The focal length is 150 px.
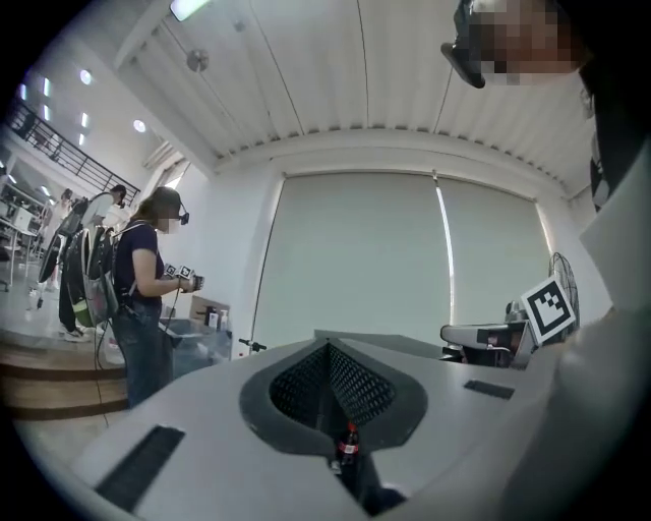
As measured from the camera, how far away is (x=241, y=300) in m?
1.201

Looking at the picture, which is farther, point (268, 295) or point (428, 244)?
point (268, 295)

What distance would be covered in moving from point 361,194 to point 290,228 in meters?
0.767

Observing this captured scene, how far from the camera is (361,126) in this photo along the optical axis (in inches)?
48.83

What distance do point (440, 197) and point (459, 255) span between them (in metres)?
0.587

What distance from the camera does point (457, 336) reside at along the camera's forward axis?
0.180 meters

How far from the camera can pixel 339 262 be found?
1.291 m

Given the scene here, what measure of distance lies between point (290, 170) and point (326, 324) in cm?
165.4

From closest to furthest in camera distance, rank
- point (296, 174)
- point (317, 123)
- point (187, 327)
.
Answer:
point (187, 327)
point (317, 123)
point (296, 174)

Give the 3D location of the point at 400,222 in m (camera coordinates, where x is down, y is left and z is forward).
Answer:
(-0.358, -0.658, 1.252)

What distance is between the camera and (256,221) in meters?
1.327

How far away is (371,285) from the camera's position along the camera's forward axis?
1.191 metres

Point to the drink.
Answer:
(350, 445)

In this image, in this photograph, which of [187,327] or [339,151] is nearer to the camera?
[187,327]

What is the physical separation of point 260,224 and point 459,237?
1832mm

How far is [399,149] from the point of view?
1231 millimetres

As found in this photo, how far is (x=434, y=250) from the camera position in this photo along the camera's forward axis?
3.722 feet

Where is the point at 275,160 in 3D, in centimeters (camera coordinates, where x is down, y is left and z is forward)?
(-117.4, 57.3, 151.9)
